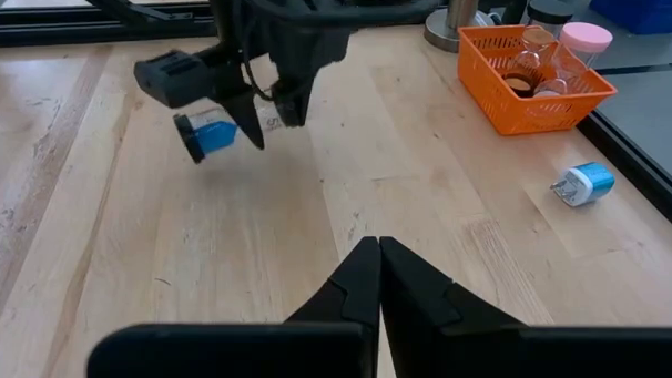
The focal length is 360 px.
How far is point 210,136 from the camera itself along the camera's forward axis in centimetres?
30.9

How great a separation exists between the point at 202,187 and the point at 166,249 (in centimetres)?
6.6

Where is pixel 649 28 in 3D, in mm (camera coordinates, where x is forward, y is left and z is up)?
(2422, -2166, 1113)

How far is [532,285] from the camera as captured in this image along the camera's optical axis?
0.887 feet

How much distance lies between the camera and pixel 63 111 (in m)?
0.391

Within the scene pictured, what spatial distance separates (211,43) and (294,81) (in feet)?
0.812

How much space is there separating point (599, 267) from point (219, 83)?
0.327 metres

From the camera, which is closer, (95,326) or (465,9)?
(95,326)

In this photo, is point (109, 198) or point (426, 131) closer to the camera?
point (109, 198)

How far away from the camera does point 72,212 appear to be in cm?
30.3

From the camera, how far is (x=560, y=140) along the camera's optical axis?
0.385 meters

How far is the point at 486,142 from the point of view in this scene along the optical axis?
0.379 m

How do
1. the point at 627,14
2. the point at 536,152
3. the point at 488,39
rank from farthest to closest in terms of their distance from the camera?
the point at 627,14 → the point at 488,39 → the point at 536,152

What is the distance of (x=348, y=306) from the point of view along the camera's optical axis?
6.4cm

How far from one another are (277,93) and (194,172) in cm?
10.7

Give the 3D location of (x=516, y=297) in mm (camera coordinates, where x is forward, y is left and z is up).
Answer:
(264, -134, -81)

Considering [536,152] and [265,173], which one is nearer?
[265,173]

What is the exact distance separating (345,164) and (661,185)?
0.293m

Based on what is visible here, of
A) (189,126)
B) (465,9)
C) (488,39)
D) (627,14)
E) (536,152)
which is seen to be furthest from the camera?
(627,14)

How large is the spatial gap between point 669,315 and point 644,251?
0.057 meters

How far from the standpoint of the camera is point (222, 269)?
0.272m

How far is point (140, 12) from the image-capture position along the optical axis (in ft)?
1.580

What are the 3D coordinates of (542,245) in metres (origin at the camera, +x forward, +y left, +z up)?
(0.295, -0.173, -0.047)
